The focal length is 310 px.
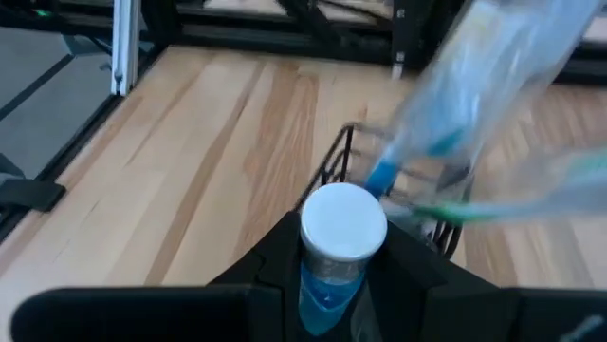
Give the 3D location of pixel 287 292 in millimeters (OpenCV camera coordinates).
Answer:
(-3, 25, 64)

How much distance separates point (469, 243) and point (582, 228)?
3.76 inches

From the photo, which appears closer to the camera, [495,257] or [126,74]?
[495,257]

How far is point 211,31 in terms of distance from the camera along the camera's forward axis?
1.368 ft

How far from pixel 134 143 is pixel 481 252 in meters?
0.331

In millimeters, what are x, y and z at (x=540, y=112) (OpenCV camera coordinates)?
(255, -64, 329)

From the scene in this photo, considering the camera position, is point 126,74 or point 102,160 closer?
point 102,160

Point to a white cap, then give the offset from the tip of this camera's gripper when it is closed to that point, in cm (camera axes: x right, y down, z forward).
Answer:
(339,249), offset (-0.2, 0.0, -3.3)

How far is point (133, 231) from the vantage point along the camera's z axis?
0.252m

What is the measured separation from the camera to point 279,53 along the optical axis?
0.404 meters

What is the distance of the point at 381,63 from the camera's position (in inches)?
15.16

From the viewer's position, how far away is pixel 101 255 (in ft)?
0.788

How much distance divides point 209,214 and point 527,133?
32.1cm

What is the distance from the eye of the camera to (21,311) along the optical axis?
36 millimetres

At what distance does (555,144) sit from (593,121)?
0.064 metres

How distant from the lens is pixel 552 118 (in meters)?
0.324

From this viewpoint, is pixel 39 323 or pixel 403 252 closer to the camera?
pixel 39 323

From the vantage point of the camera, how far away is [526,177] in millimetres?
278
